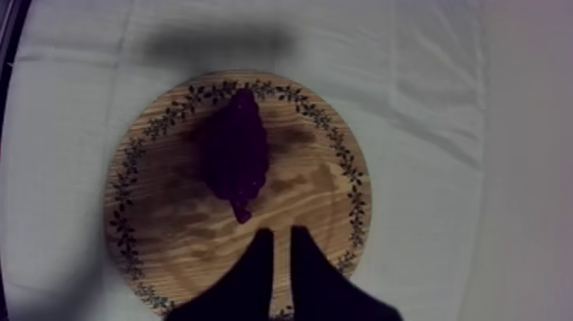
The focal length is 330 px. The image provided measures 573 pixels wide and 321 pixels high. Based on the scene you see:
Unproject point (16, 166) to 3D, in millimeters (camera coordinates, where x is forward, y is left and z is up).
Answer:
(261, 298, -4)

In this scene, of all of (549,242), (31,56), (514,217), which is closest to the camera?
(31,56)

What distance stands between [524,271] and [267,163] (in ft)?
1.41

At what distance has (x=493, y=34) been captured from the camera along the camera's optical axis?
0.48 metres

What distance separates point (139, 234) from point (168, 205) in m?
0.04

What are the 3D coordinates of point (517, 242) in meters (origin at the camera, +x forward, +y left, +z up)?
(0.431, -0.352, -0.127)

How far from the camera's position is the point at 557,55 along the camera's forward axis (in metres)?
0.38

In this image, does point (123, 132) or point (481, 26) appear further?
point (481, 26)

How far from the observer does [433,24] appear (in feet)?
1.42

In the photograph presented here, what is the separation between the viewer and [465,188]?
0.47 meters

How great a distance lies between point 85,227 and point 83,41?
0.644 feet

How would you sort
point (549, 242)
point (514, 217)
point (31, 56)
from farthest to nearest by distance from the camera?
point (514, 217)
point (549, 242)
point (31, 56)

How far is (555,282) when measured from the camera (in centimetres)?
35.8

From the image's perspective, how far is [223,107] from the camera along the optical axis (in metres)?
0.33

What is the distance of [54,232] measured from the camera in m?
0.28

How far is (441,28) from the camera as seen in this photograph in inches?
17.29

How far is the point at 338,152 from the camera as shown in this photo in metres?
0.38

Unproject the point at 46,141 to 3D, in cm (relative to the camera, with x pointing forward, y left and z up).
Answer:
(27.3, 26.0, 2.2)

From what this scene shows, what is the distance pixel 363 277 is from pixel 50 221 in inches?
15.11

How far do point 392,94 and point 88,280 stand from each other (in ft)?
1.41

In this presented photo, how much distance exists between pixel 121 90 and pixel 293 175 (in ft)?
0.69

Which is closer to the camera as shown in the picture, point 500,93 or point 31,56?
point 31,56
